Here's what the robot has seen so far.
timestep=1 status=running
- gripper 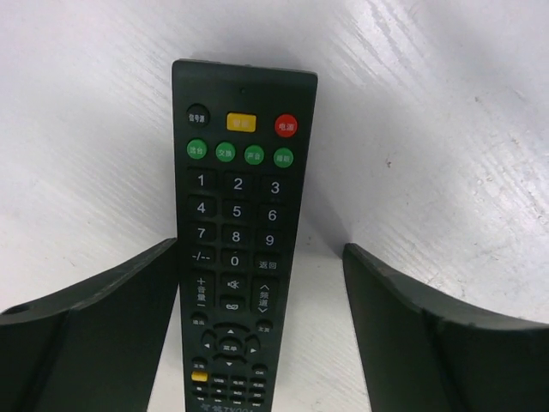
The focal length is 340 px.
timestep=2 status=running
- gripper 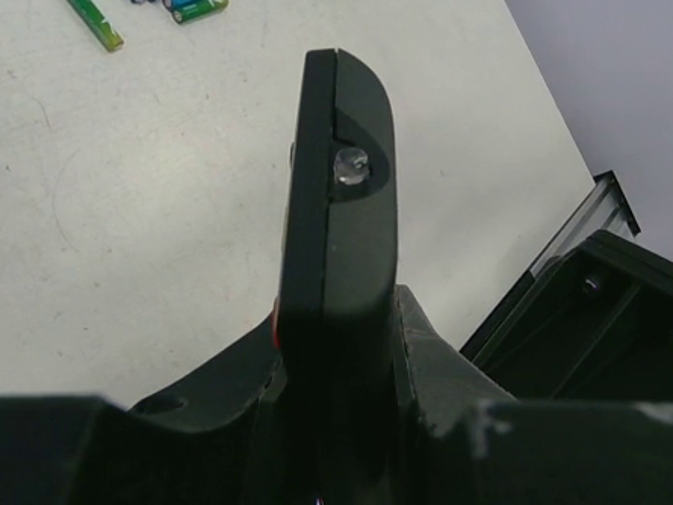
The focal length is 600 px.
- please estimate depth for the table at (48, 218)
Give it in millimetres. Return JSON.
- {"estimate_mm": 320}
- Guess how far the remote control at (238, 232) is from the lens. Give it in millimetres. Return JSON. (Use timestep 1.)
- {"estimate_mm": 130}
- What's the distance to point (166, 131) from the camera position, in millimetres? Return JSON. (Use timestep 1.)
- {"estimate_mm": 133}
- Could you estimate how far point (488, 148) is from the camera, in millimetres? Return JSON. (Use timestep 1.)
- {"estimate_mm": 126}
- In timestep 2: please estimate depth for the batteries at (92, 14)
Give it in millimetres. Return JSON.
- {"estimate_mm": 351}
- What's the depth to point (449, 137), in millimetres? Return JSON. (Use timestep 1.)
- {"estimate_mm": 125}
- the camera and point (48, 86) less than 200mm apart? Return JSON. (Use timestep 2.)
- {"estimate": false}
